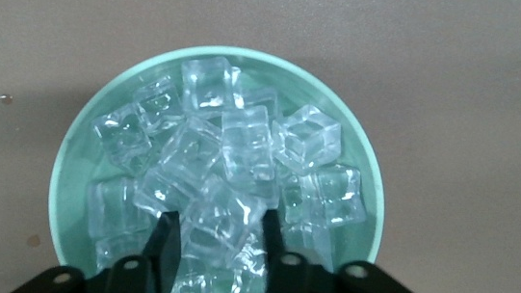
Check whether the width of the ice seen at 304,137 is under 1 cm.
=> no
Depth estimate for the ice seen at 304,137, please. (in centimetres)
=> 16
Depth reading at the green bowl? (in centimetres)
=> 16
